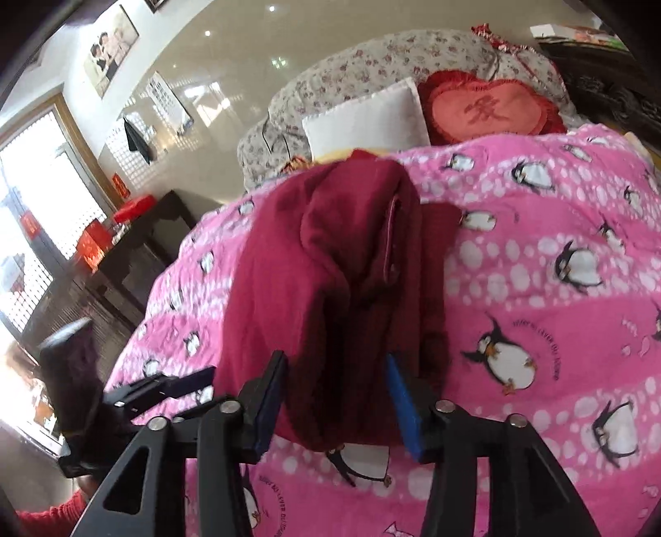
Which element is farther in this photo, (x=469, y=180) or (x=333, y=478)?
(x=469, y=180)

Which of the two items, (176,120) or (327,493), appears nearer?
(327,493)

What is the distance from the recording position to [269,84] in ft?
2.92

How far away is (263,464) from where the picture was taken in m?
0.16

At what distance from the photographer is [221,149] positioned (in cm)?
125.1

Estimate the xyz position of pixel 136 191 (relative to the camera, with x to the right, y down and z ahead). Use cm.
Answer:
(-177.6, -92.7, 167.8)

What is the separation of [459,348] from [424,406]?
0.278ft

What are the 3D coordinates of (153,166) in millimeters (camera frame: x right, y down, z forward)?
(-1379, -983, 1434)

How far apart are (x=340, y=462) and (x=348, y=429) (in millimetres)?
43

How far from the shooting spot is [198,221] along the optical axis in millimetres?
1788

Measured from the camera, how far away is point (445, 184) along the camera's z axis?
0.26 meters

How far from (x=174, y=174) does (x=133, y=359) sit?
5.513 ft

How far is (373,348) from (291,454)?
0.11 m

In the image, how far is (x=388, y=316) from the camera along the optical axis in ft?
0.45

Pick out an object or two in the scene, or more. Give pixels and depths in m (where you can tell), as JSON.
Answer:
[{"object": "garment", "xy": [330, 269]}, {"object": "red heart cushion", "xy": [491, 108], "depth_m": 0.436}, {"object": "dark table", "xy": [136, 244], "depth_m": 1.360}]

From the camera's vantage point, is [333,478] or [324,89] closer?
[333,478]

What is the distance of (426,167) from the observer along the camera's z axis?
313 mm

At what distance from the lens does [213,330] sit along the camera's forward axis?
0.33 metres
